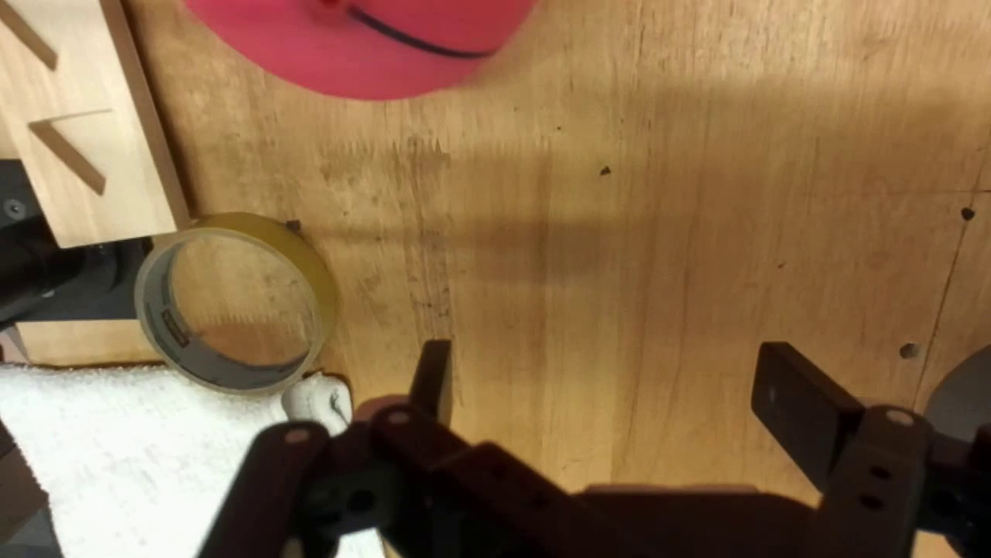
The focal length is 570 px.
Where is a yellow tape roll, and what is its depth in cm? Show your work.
Pixel: (232, 377)
Endpoints: (186, 375), (286, 228)
Span in pixels = √((286 − 186)² + (375 − 228)²) = 178 px
Physical span ≈ 8.6 cm
Depth = focal length × physical span / span in pixels = 570 × 8.6 / 178 = 27.5 cm
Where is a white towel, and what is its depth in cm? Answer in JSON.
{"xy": [132, 440], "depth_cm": 29.4}
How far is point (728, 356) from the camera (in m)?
0.281
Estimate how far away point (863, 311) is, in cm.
27.1
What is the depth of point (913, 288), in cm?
26.6
